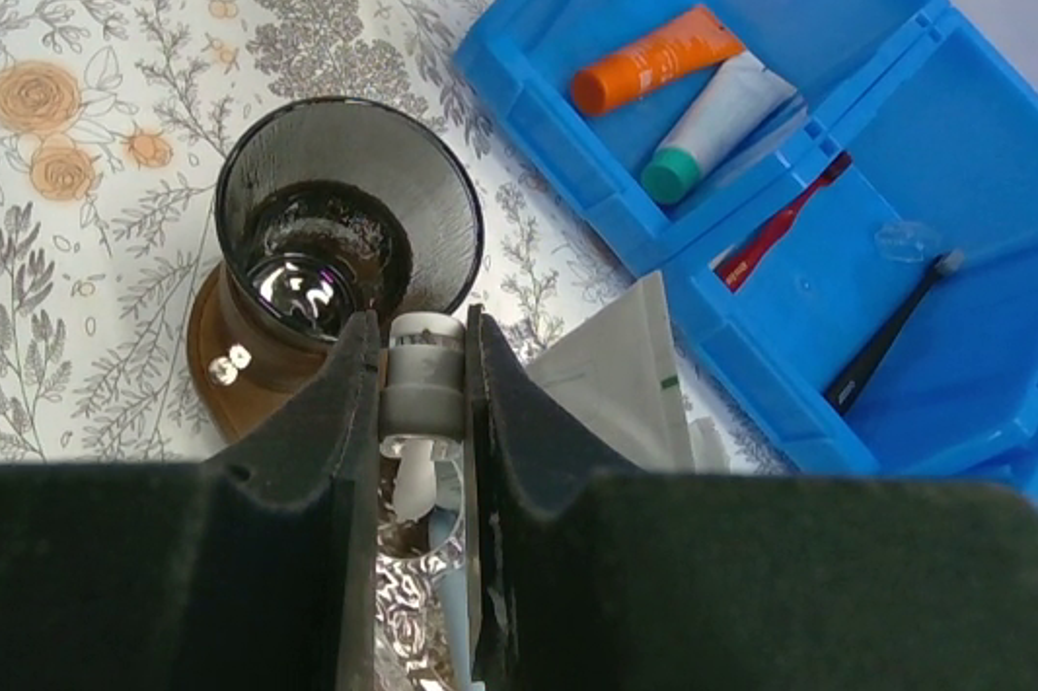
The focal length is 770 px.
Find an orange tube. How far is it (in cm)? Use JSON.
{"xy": [692, 41], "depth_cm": 47.9}
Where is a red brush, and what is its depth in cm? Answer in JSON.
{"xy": [739, 265], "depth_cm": 43.6}
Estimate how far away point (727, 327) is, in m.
0.369
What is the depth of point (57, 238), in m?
0.332
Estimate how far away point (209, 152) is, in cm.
37.1
